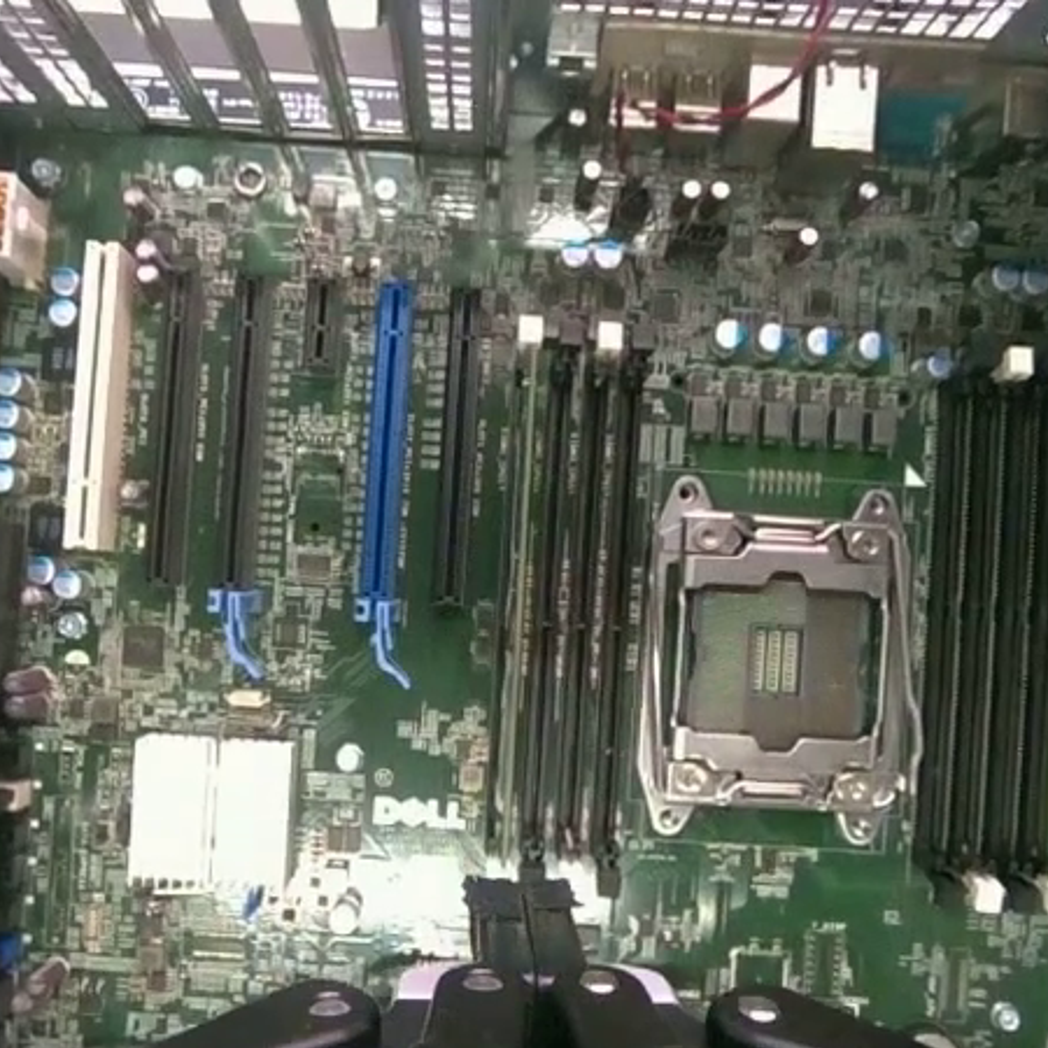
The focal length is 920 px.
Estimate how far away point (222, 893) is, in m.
0.262
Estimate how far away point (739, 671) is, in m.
0.263
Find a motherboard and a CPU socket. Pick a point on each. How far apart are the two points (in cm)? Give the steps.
Motherboard: at (578, 511), depth ≈ 26.4 cm
CPU socket: at (774, 634), depth ≈ 26.3 cm
Offset in the image plane ≈ 6.6 cm
Depth offset = 26.4 − 26.3 = 0.1 cm
Distance = √(offset in the image plane² + depth offset²) = √(6.6² + 0.1²) = 6.6 cm
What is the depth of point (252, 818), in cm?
25.6
